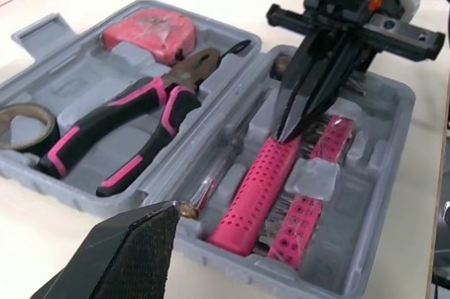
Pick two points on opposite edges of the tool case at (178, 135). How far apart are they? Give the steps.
Real span ≈ 24.9 cm
Opposite edges: (11, 78), (387, 206)
Apparent span = sqrt((387 - 11)^2 + (206 - 78)^2) = 397 px
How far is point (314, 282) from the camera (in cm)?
20.1
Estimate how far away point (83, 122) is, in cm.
23.9
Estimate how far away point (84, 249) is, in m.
0.069
